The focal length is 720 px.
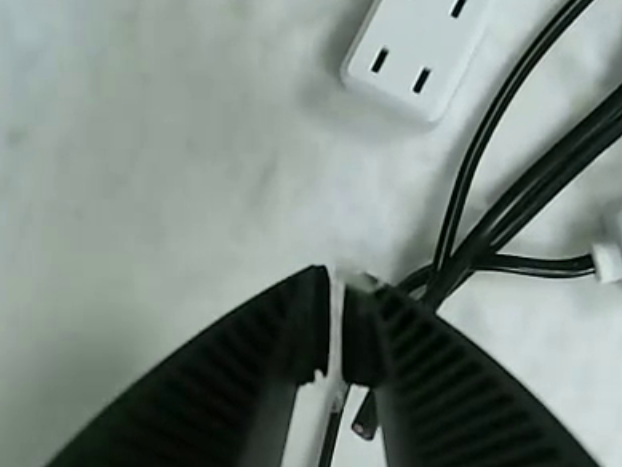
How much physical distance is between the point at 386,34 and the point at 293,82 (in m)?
0.03

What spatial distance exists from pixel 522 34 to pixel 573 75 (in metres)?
0.02

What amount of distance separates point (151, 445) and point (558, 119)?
148 millimetres

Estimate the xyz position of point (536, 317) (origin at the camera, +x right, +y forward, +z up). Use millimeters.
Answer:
(62, 197, -23)

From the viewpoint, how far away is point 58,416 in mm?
211

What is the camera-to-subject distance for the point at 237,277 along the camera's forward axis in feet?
0.68

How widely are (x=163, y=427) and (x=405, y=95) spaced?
0.371 ft

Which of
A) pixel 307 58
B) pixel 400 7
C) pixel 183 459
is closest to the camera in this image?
pixel 183 459

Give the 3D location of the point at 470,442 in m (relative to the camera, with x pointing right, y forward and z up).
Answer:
(0.020, 0.092, -0.026)

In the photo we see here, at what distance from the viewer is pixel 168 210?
209 millimetres

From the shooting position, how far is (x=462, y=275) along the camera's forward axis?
195 millimetres

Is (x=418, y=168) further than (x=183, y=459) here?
Yes

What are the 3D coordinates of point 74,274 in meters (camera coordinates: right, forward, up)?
(-0.067, 0.211, -0.011)

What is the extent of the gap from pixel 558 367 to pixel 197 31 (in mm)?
138

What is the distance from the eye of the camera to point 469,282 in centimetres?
19.9

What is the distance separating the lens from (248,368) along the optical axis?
109 millimetres

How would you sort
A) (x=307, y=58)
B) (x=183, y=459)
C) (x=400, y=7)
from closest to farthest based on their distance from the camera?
(x=183, y=459) → (x=400, y=7) → (x=307, y=58)

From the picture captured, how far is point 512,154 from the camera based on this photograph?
0.651 ft

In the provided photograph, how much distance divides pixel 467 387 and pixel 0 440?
157 millimetres

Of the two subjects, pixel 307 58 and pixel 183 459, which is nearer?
pixel 183 459

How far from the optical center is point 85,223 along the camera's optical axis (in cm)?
21.1

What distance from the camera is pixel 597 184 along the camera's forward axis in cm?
19.6

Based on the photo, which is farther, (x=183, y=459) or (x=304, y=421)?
(x=304, y=421)
